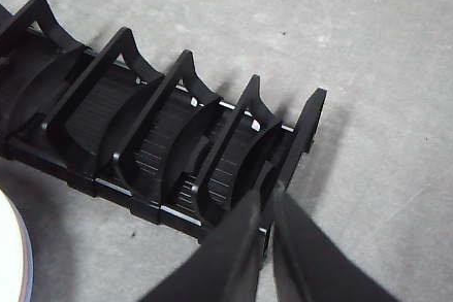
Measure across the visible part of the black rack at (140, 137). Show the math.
True size ≈ 12.9 cm
Opposite edges: (75, 187), (128, 29)
Size in the image = √((128 - 75)² + (187 - 29)²) = 167 px
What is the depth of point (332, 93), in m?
0.435
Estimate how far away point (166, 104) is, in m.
0.405
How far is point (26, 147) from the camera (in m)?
0.344
